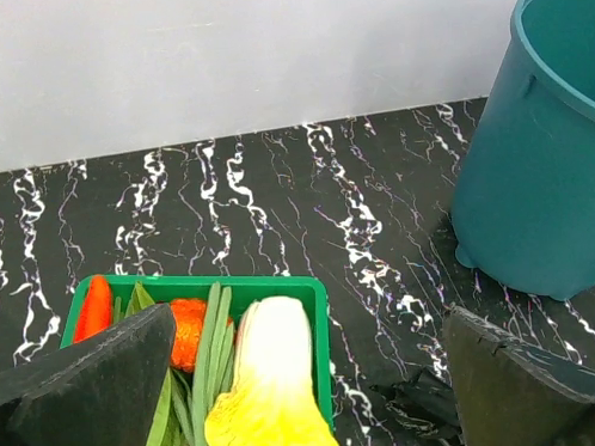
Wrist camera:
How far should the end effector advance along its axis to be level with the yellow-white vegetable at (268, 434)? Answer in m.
About 0.041m, forward only.
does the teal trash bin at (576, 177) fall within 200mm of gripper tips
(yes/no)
No
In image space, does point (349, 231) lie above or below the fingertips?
In the picture, point (349, 231) is above the fingertips.
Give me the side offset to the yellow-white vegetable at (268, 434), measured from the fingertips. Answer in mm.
Should be 31mm to the left.
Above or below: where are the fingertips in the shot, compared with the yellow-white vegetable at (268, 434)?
In the shot, the fingertips are above the yellow-white vegetable at (268, 434).
